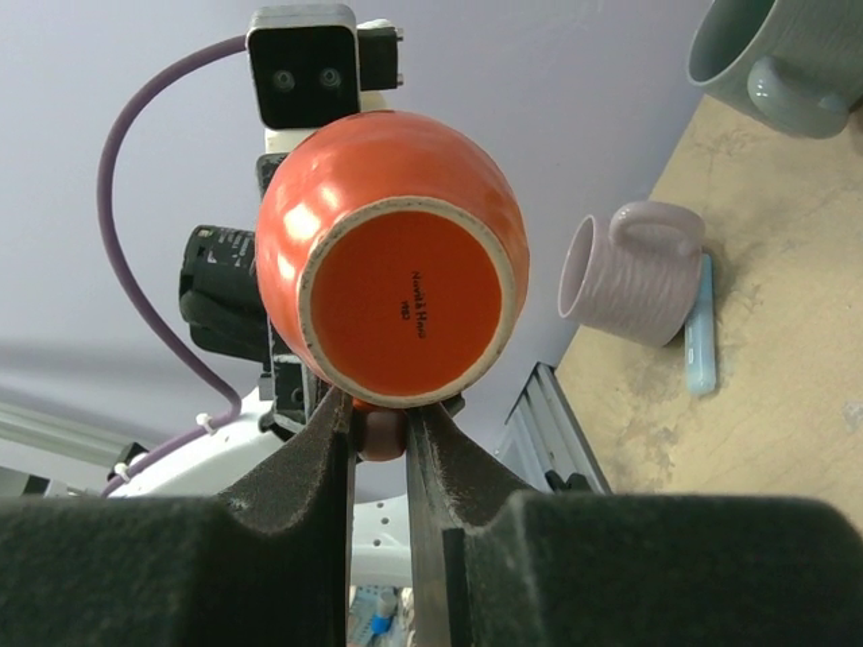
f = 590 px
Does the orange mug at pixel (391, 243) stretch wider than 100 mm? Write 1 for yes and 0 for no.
0
